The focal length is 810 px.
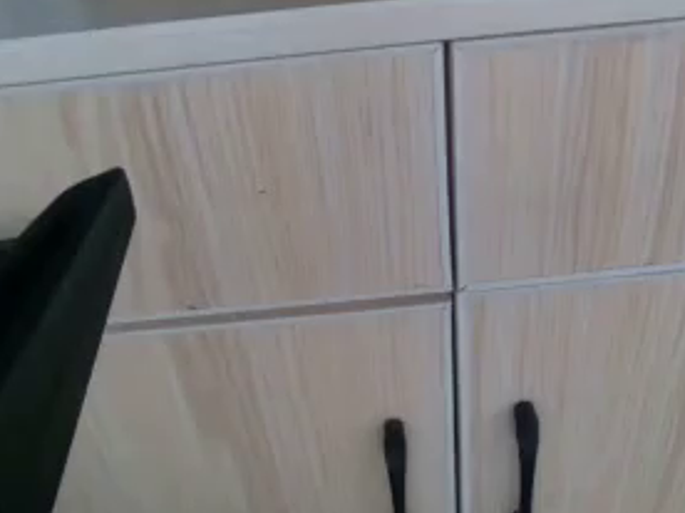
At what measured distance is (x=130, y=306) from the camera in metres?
0.325

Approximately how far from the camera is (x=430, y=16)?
25.0 centimetres

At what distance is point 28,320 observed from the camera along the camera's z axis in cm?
9.4

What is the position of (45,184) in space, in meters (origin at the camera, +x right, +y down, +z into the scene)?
(-0.100, -0.025, 0.281)

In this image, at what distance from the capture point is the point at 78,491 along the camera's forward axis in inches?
16.72

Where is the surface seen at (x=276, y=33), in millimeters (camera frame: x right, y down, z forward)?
(-20, -69, 250)

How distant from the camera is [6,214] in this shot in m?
0.291

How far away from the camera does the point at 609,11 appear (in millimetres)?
247

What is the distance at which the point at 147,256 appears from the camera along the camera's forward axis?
305 millimetres

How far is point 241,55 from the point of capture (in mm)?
251

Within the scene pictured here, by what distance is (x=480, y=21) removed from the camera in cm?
25.0
